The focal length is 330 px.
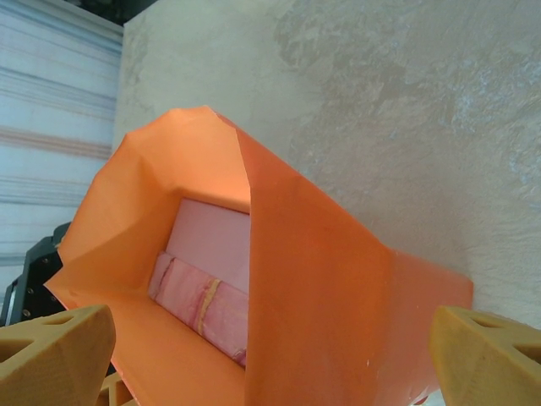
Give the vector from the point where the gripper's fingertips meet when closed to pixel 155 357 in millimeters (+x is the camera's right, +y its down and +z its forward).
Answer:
(-53, 38, 59)

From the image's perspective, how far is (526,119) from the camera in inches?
8.34

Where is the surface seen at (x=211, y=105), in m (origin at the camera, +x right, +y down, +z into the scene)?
(-0.077, -0.130, 0.452)

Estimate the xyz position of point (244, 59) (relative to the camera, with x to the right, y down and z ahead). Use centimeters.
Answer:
(-3.0, -17.5, 41.1)

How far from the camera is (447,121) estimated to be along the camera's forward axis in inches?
9.63

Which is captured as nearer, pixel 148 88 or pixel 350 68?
pixel 350 68

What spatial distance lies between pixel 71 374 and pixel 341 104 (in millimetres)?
290

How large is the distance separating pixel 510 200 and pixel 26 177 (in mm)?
735

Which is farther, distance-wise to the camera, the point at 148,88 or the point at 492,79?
the point at 148,88

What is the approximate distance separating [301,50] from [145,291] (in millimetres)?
278

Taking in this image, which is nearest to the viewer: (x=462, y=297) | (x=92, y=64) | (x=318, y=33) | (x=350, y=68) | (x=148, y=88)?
(x=462, y=297)

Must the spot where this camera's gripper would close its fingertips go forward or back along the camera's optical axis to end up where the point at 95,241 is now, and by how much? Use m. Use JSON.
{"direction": "forward", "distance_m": 0.115}

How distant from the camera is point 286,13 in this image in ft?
1.203

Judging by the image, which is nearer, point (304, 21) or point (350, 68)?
point (350, 68)

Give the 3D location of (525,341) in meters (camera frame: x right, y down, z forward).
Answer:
(0.055, 0.030, 0.071)

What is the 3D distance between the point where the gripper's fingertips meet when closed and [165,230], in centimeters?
14.9

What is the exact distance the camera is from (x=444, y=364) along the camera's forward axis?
87mm

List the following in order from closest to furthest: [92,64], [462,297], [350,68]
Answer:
[462,297] < [350,68] < [92,64]

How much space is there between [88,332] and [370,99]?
27.4 centimetres

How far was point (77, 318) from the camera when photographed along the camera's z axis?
82 mm

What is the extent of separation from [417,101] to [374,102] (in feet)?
0.122

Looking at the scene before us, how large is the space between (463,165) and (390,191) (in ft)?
0.183

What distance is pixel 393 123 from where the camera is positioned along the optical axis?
0.274 meters

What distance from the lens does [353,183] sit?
0.968 ft

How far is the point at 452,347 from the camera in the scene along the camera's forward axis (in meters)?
0.083

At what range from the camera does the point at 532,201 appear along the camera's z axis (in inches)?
8.15

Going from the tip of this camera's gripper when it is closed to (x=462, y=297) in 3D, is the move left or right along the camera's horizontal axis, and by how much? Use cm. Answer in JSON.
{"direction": "right", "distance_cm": 12.2}
